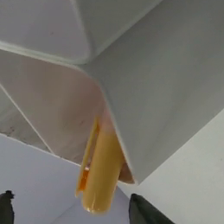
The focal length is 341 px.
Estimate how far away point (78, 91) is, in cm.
16.6
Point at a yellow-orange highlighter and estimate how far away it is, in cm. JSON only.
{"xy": [100, 171], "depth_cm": 15.4}
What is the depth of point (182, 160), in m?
0.32
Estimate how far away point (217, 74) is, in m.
0.14
